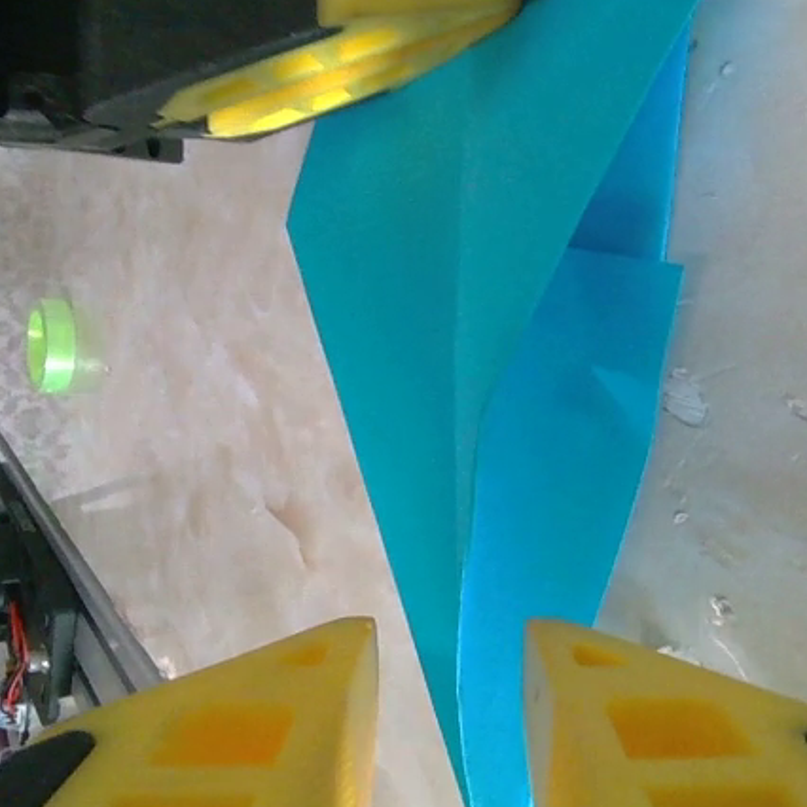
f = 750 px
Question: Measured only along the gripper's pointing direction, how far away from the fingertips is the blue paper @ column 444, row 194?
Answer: 6.3 centimeters

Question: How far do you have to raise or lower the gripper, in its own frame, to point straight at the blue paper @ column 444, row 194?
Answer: up by 4.4 centimeters

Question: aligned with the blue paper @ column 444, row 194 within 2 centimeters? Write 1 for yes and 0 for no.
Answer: 0

